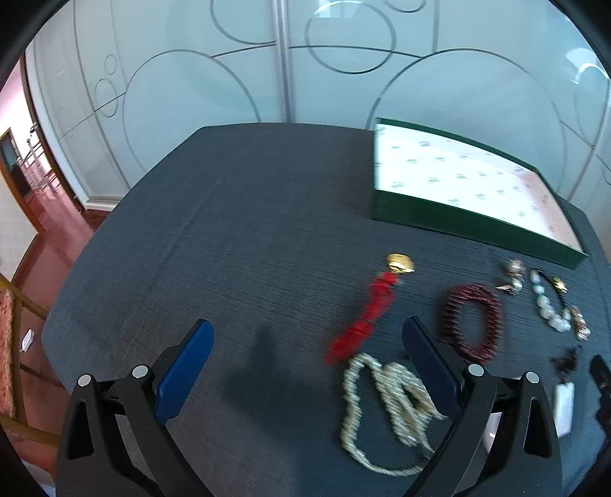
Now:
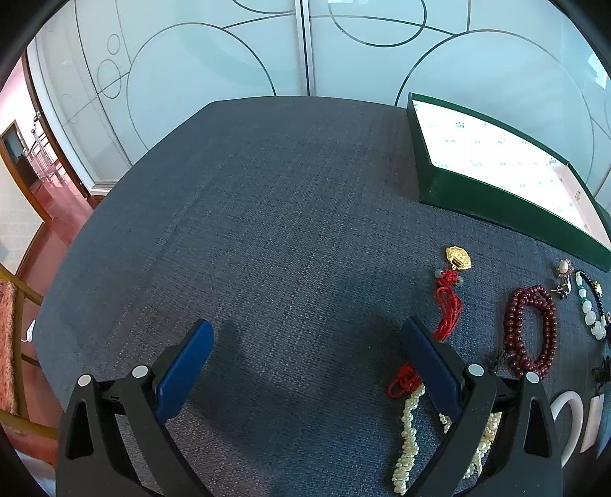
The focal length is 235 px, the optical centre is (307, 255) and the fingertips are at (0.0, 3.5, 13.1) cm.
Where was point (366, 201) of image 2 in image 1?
[324, 219]
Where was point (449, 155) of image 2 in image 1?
[406, 174]
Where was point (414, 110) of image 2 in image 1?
[378, 134]
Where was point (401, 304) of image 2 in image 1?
[346, 300]
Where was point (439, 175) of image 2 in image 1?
[383, 196]
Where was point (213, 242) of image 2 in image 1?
[205, 255]
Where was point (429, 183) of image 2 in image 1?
[375, 202]
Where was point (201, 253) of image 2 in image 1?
[195, 263]
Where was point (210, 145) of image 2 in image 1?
[201, 171]
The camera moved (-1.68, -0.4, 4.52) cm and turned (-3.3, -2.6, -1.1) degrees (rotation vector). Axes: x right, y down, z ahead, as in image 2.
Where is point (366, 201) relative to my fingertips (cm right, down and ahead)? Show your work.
In image 1: (324, 219)
Lens distortion: too large to triangulate
Estimated depth ~ 16.9 cm
Right of the camera ~ 4.4 cm
Down from the camera ~ -4.1 cm
From the fingertips = (right, down, depth) - fingertips = (4.4, -4.1, 16.9) - (0.0, 3.5, 13.1) = (4.4, -7.6, 3.8) cm
If I closed now, would that point be between the fingertips? no
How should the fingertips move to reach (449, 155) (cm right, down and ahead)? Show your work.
In image 1: (406, 174)
Lens distortion: too large to triangulate
Estimated depth ~ 20.6 cm
Right of the camera ~ 15.6 cm
Down from the camera ~ -11.0 cm
From the fingertips = (right, down, depth) - fingertips = (15.6, -11.0, 20.6) - (0.0, 3.5, 13.1) = (15.6, -14.5, 7.5) cm
If I closed now, would that point be between the fingertips? no
